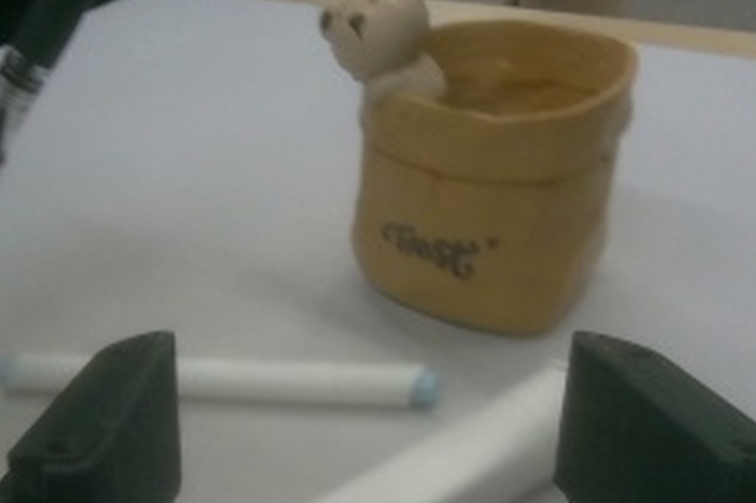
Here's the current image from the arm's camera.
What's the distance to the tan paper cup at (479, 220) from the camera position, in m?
Around 0.192 m.

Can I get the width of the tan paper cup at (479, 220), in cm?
Around 7.2 cm.

